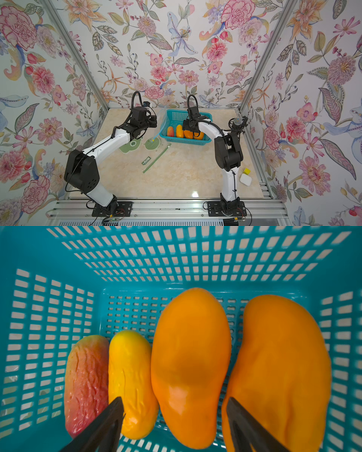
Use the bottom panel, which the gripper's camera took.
how far forward along the approach axis is the big orange mango at [191, 353] relative to the finger tips
Measure in cm. Just the number.
Answer: 2.4
Need to align with the big orange mango at [191, 353]: what's my horizontal and vertical correction (cm)? Just the number. Count right and down as positive.
Answer: (1.1, -2.9)
What lateral correction lines the TCP up with the small yellow mango at [129, 372] (cm)? Just the number. Positive means right.
Answer: -4.8
